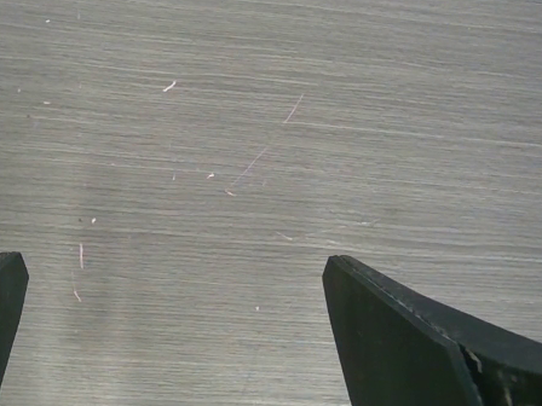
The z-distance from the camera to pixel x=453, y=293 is 39.6 centimetres.
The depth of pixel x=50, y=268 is 32.5 centimetres.
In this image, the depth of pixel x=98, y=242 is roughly 33.7 centimetres.
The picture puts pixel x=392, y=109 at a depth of 41.7 centimetres.
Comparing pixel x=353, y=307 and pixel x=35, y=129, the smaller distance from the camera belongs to pixel x=353, y=307.
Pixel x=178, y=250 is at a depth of 35.0 centimetres.
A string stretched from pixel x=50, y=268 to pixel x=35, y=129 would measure 9.8 centimetres.
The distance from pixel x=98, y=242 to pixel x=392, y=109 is 24.1 centimetres.
